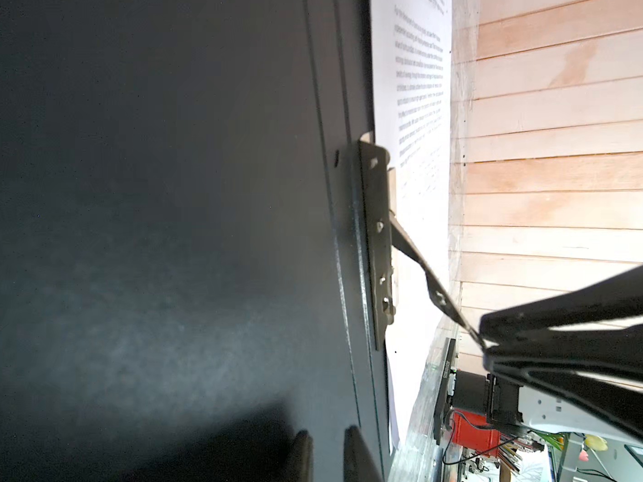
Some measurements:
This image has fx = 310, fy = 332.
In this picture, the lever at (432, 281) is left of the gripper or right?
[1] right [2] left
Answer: 1
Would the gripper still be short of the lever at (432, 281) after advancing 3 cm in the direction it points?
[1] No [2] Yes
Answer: 2
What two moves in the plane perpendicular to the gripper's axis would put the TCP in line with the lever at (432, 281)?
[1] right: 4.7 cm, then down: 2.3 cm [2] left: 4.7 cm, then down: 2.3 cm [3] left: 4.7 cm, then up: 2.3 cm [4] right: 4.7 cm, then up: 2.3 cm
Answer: 4
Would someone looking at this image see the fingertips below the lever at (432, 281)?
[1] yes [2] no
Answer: 1
